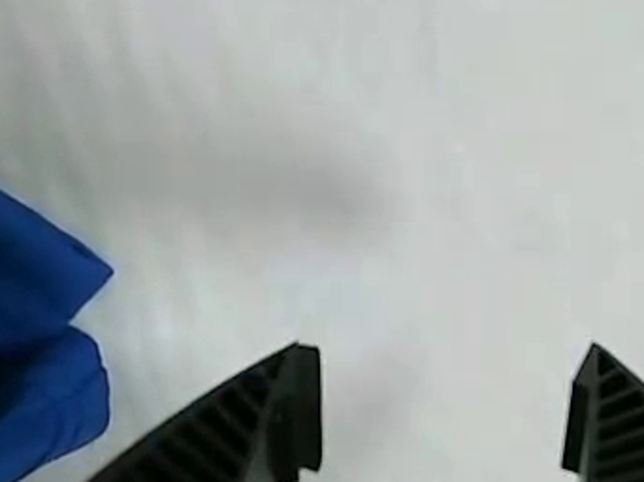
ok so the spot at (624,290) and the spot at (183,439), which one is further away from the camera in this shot the spot at (624,290)
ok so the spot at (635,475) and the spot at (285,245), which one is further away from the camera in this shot the spot at (285,245)
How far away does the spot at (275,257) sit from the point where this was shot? approximately 165 millimetres
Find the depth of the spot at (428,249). approximately 163 millimetres
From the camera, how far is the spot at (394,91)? approximately 152 millimetres
